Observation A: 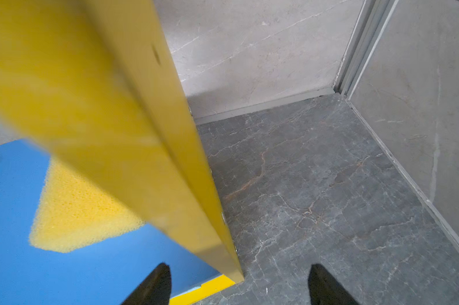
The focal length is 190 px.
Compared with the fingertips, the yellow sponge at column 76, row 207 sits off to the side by 12 cm left.
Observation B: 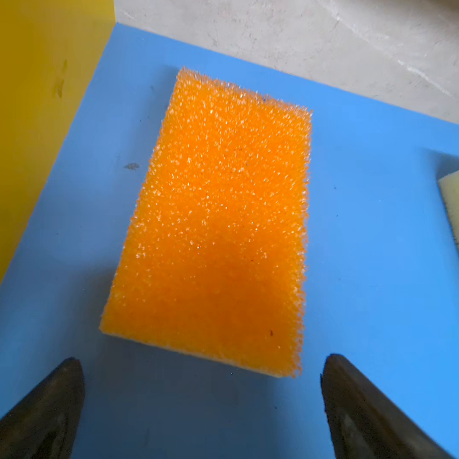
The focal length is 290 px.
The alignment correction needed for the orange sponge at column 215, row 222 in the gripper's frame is 0 cm right and 3 cm up.
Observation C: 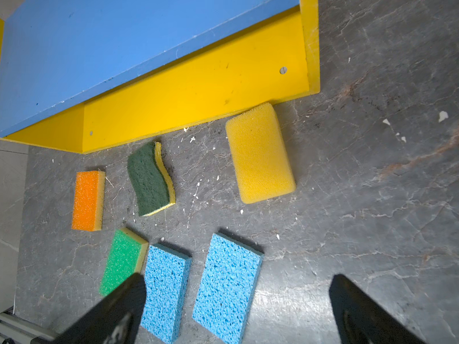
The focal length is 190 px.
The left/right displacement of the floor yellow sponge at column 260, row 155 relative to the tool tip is 2 cm right.
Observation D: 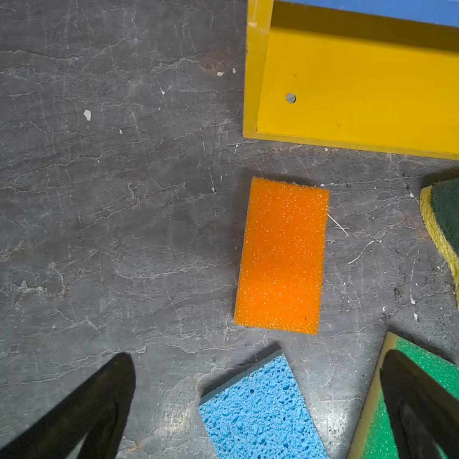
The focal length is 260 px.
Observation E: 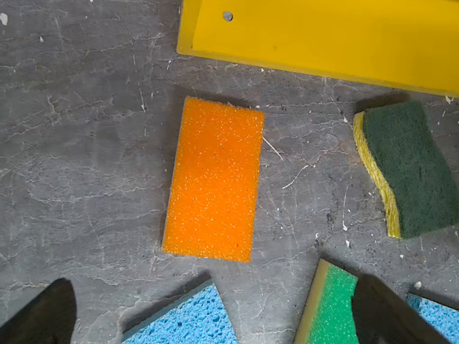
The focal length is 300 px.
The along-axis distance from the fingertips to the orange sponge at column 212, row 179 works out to 13 cm.
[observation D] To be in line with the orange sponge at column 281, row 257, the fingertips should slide 2 cm right.
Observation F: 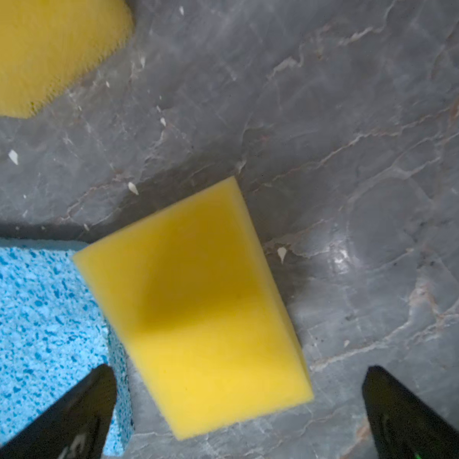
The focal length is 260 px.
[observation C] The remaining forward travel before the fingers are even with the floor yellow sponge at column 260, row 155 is 17 cm.
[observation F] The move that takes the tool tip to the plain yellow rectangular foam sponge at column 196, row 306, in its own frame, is 2 cm left, 1 cm up and 2 cm forward.
